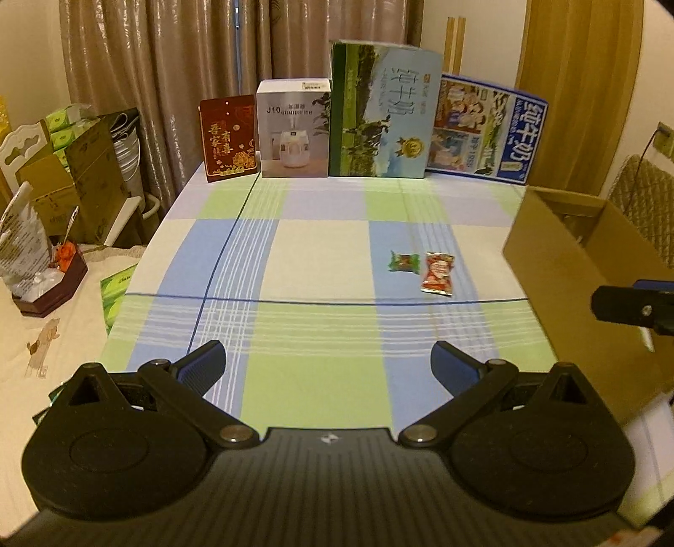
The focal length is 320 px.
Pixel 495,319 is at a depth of 36 cm.
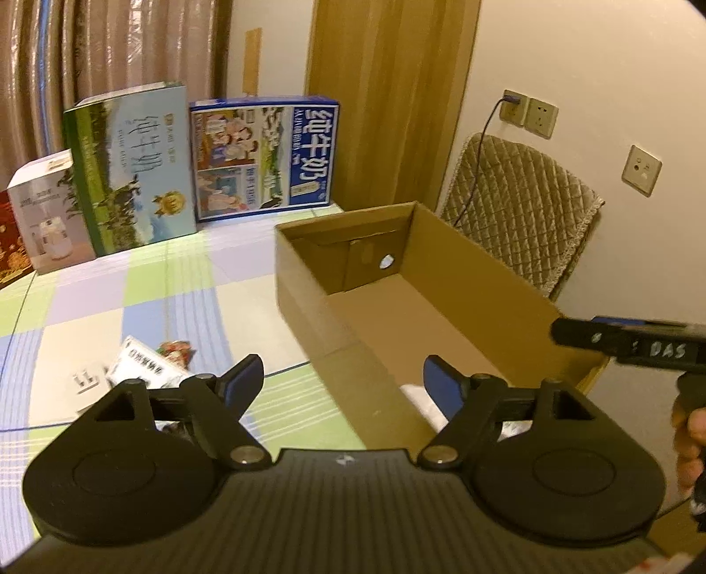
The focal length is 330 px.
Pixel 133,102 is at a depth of 35 cm.
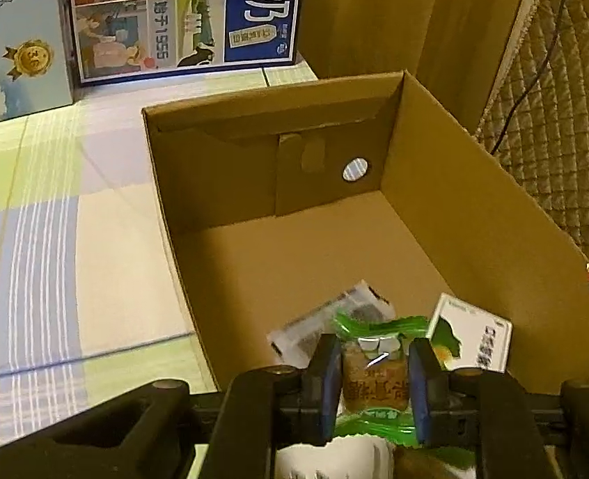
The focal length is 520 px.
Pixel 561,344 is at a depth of 29 cm.
